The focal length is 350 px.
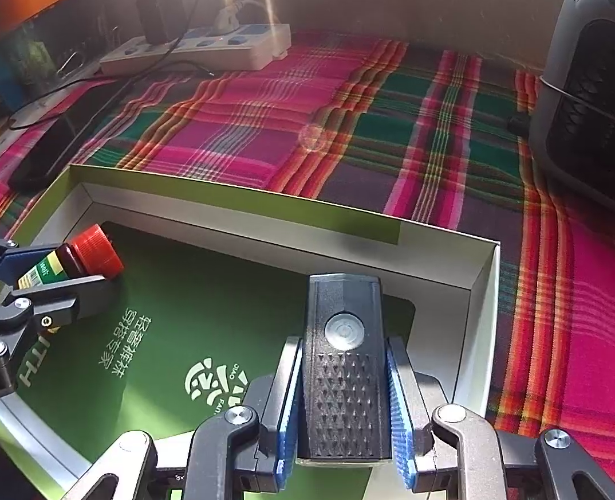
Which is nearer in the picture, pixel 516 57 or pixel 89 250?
pixel 89 250

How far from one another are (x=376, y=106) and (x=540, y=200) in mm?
132

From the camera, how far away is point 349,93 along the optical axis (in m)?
0.254

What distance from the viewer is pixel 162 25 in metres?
0.314

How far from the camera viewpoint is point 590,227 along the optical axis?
15.6 cm

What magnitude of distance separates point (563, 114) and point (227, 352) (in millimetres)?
208

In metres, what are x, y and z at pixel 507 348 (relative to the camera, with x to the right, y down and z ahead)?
(0.083, 0.041, 0.126)

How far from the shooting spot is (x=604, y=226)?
156 millimetres

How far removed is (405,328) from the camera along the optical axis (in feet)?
0.440

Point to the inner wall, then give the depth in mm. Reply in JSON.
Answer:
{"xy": [480, 310], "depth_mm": 114}

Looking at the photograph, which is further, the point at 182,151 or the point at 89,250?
the point at 182,151

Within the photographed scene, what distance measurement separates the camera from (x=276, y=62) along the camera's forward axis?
303mm

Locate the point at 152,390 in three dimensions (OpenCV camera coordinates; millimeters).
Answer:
(-66, 58, 129)

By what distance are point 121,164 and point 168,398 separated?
17.8cm

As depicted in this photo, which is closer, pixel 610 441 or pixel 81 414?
pixel 610 441

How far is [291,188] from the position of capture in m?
0.193

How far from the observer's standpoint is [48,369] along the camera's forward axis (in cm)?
13.6

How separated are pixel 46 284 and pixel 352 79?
0.260m
